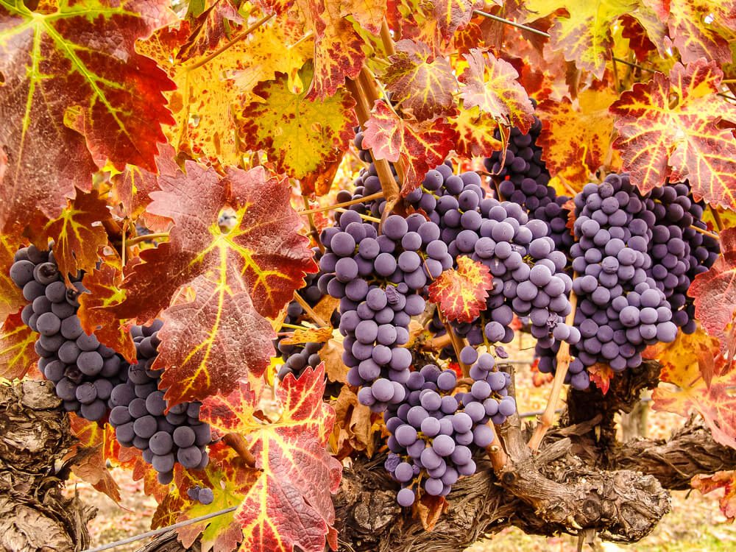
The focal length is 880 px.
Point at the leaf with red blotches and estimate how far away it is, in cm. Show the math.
Location: (218, 277)
Endpoints: (189, 398), (242, 171)
Size in the image = sqrt((242 - 189)^2 + (398 - 171)^2) = 233 px
Physical size: about 11.4 cm
Depth = focal length * physical size / size in the image = 880 * 11.4 / 233 = 43.1 cm
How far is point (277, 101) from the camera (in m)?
0.568
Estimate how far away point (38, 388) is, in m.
0.520
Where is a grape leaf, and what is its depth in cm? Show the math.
Location: (297, 125)
Endpoints: (240, 116), (353, 135)
Size in the image = sqrt((353 - 240)^2 + (135 - 116)^2) = 115 px
Physical size: about 7.5 cm
Depth = focal length * physical size / size in the image = 880 * 7.5 / 115 = 57.4 cm
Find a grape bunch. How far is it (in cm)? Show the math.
Location: (65, 336)
Endpoints: (23, 248), (103, 417)
Size in the image = sqrt((103 - 23)^2 + (417 - 248)^2) = 187 px
Physical size: about 10.1 cm
Depth = focal length * physical size / size in the image = 880 * 10.1 / 187 = 47.5 cm
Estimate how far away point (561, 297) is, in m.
0.568
